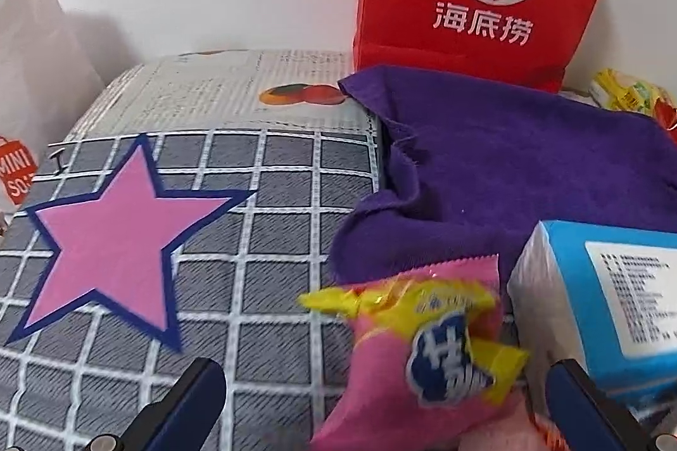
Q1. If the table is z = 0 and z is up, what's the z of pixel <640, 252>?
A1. about 0.059 meters

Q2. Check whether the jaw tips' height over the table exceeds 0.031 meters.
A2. yes

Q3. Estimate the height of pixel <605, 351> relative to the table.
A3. about 0.054 meters

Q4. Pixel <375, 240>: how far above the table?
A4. about 0.026 meters

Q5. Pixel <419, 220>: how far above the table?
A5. about 0.036 meters

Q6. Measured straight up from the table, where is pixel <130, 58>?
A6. about 0.000 meters

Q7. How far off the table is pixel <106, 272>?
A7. about 0.000 meters

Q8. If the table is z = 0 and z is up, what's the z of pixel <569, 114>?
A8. about 0.027 meters

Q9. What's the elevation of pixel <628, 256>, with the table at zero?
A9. about 0.059 meters

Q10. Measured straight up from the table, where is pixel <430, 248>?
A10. about 0.026 meters

